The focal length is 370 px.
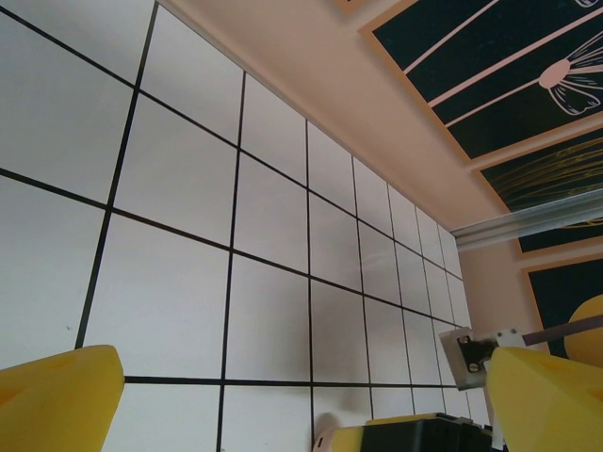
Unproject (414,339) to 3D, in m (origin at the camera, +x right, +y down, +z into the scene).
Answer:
(0.158, 0.154, 0.514)

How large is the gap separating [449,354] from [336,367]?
0.132 m

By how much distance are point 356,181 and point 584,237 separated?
0.516m

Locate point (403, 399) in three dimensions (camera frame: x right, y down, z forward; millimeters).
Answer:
(125, 207, 446)

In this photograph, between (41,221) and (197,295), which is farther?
(197,295)

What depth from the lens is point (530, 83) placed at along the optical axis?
45.2cm

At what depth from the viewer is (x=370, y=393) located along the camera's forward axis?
15.71 inches

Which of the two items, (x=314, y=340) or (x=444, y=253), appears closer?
(x=314, y=340)

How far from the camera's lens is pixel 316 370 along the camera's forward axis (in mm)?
343

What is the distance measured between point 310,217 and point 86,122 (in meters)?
0.229

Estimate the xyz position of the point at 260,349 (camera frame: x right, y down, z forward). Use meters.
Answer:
(-0.031, 0.098, 0.299)

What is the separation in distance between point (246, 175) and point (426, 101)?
27.6 cm

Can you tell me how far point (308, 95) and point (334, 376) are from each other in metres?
0.324

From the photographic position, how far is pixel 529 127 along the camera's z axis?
0.527 m

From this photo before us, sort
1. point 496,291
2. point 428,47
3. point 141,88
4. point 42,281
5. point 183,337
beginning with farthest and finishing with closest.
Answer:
point 496,291 → point 428,47 → point 141,88 → point 183,337 → point 42,281

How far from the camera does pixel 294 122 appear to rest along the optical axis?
0.432 m

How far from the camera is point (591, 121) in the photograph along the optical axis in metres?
0.514

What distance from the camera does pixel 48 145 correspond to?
0.218 meters

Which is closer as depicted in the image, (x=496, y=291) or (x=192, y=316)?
(x=192, y=316)

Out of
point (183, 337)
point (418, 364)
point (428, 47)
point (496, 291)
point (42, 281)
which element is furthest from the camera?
point (496, 291)

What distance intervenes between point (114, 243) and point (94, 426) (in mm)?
164

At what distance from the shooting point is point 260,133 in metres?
0.378

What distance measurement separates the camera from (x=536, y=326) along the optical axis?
28.11 inches
